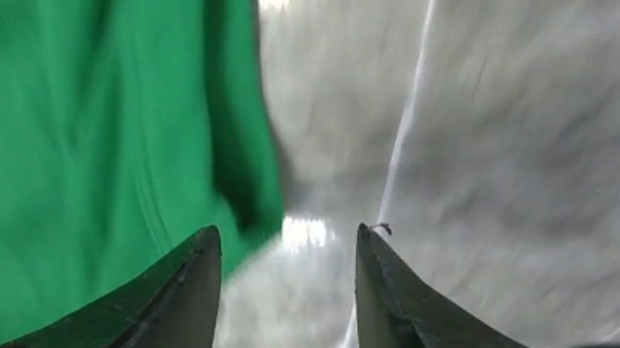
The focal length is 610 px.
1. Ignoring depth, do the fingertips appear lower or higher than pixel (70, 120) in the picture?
In the picture, the fingertips appear lower than pixel (70, 120).
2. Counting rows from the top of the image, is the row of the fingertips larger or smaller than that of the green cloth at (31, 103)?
The row number is larger for the fingertips.
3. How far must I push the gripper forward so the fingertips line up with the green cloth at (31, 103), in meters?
0.055m forward.
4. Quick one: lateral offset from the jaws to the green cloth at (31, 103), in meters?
Maybe 0.081m to the left.
